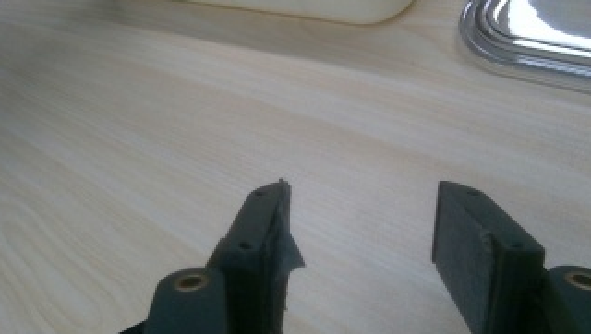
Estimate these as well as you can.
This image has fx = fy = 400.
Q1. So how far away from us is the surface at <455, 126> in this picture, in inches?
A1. 6.6in

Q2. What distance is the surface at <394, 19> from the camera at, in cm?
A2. 21.5cm

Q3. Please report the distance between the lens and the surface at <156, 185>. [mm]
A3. 215mm

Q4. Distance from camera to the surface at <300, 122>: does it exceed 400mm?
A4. no

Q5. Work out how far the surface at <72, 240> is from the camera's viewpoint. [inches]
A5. 8.5in

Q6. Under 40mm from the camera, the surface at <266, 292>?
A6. no

